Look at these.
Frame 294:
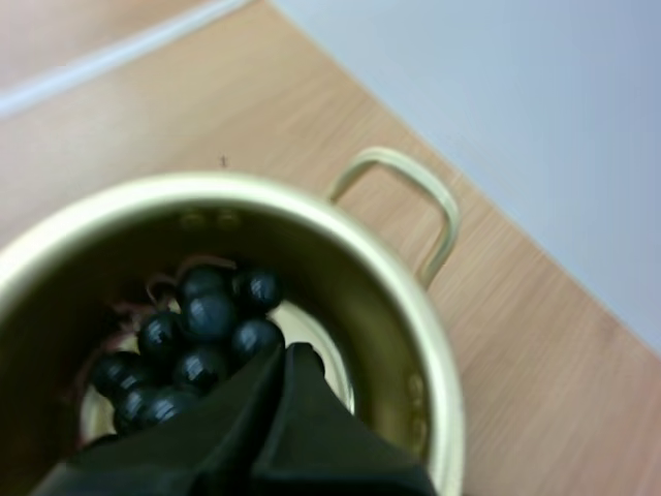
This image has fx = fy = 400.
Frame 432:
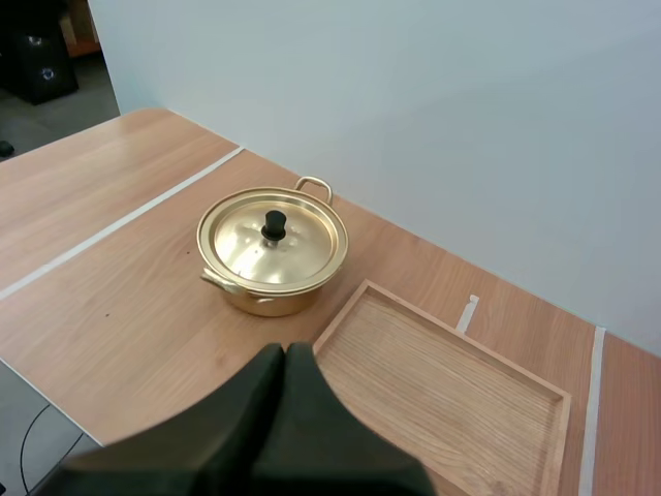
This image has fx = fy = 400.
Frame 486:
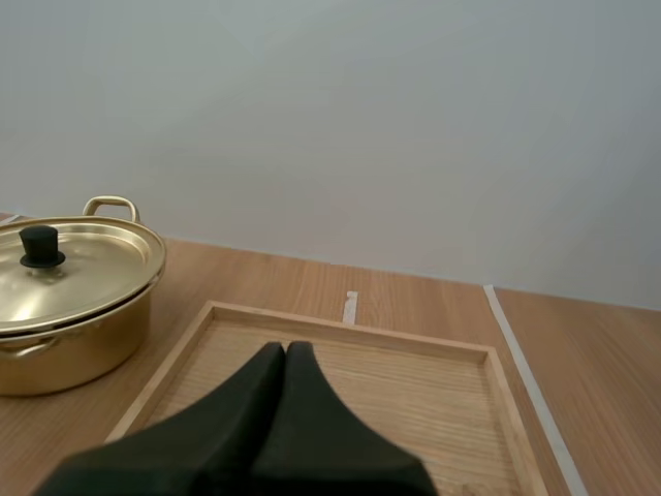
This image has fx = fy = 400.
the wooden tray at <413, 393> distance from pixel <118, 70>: 0.435 m
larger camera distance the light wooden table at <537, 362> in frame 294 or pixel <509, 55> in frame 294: pixel <509, 55> in frame 294
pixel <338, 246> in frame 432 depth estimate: 0.454 m
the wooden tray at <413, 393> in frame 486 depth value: 0.312 m
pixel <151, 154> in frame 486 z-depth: 0.463 m
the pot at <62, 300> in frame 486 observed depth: 0.264 m
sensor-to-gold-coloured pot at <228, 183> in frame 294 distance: 0.147 m
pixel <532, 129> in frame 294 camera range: 0.298 m
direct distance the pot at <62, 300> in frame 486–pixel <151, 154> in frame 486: 0.248 m
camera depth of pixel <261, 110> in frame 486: 0.425 m
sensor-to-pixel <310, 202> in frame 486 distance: 0.467 m
